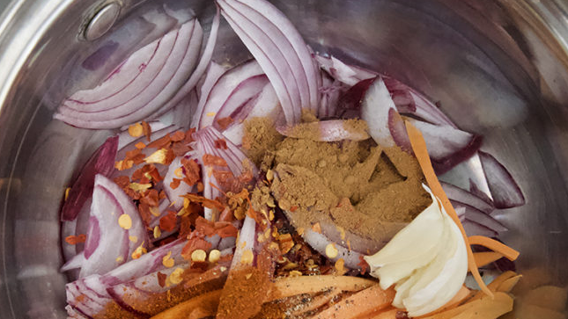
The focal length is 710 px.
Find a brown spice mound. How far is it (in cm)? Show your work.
Location: (339, 181)
Edges: (245, 148), (422, 209)
Span in pixels = sqrt((422 - 245)^2 + (209 - 148)^2) = 187 px
Real span: about 5.5 cm
Depth = focal length * real span / span in pixels = 710 * 5.5 / 187 = 20.9 cm
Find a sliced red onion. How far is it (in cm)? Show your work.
Location: (141, 83)
Edges: (74, 125), (201, 42)
Span in pixels = sqrt((201 - 74)^2 + (125 - 42)^2) = 152 px
Real span: about 4.5 cm
Depth = focal length * real span / span in pixels = 710 * 4.5 / 152 = 21.0 cm
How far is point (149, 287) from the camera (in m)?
0.202
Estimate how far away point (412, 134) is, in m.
0.215
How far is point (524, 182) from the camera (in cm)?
21.5
